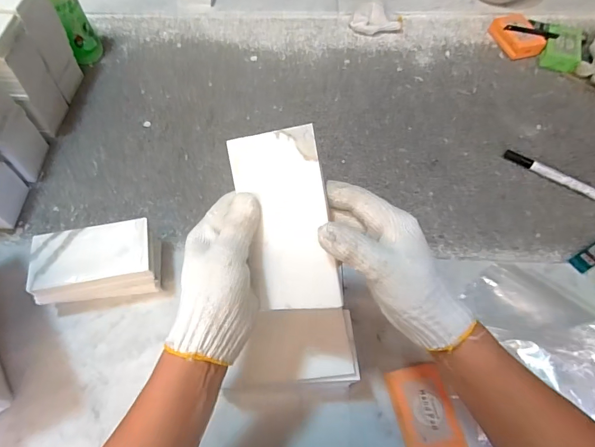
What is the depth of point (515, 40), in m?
0.754
